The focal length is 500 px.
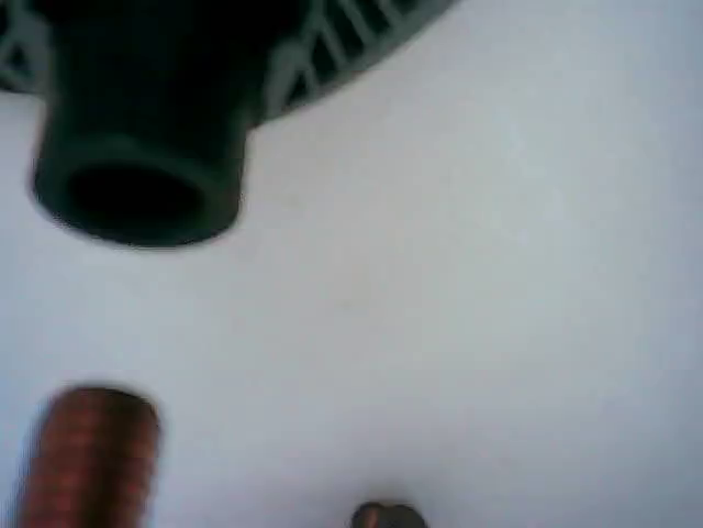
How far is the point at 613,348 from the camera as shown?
0.755 ft

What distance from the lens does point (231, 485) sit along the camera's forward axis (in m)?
0.184

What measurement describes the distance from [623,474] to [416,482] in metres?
0.093

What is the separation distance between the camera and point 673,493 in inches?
8.42

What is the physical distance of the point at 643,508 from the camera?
0.208 m

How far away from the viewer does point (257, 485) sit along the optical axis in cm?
18.6

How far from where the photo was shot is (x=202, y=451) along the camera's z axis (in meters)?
0.188

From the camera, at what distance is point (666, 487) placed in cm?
21.4

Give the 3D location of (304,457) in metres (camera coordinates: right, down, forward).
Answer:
(-0.016, 0.078, 0.196)

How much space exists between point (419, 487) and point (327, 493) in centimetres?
3.6

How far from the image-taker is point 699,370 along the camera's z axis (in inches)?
9.16

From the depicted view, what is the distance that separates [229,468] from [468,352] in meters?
0.113

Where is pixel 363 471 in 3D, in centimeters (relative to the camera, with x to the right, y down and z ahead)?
(0.7, 8.4, 19.6)

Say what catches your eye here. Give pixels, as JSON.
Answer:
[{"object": "ridged threaded shank", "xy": [89, 463]}, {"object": "matte black sleeve", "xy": [137, 182]}]

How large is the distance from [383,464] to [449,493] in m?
0.028
